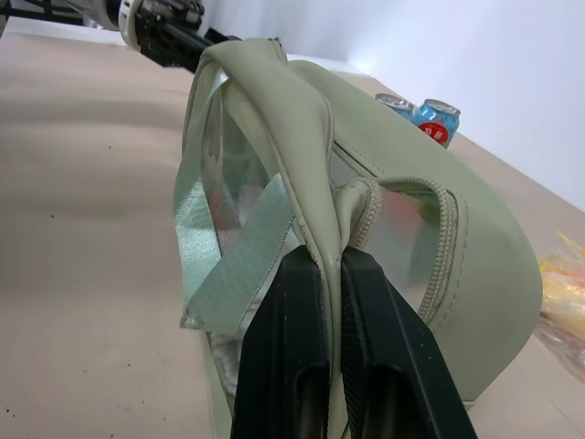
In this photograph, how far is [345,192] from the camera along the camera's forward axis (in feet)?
0.325

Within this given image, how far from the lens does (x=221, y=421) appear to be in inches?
7.57

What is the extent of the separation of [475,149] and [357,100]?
1.996 ft

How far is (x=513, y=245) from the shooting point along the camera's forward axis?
106 millimetres

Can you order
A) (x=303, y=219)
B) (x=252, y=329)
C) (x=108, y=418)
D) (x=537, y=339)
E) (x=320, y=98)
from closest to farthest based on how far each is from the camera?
(x=252, y=329) → (x=303, y=219) → (x=320, y=98) → (x=108, y=418) → (x=537, y=339)

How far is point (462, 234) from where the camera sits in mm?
96

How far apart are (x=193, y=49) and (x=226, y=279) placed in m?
0.292

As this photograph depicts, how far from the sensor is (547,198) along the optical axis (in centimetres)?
56.5

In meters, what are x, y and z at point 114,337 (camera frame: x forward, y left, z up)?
(0.216, 0.104, -0.071)

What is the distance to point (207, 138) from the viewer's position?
0.191 metres

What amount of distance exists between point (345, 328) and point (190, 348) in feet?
0.578

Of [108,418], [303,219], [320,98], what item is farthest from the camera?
[108,418]

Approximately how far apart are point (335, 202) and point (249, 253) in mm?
37

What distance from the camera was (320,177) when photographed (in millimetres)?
98

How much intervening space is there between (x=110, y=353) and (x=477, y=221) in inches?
8.02

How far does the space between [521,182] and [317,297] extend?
0.655 m

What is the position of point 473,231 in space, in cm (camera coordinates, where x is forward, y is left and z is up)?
(9.8, -5.0, -0.4)

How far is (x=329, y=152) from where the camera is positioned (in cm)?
11.3

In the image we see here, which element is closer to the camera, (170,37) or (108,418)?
(108,418)

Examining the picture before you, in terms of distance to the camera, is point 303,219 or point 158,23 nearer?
point 303,219

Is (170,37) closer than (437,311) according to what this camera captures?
No

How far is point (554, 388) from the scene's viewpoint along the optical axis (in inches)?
10.29

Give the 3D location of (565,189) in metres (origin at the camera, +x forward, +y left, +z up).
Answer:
(0.574, -0.441, 0.046)
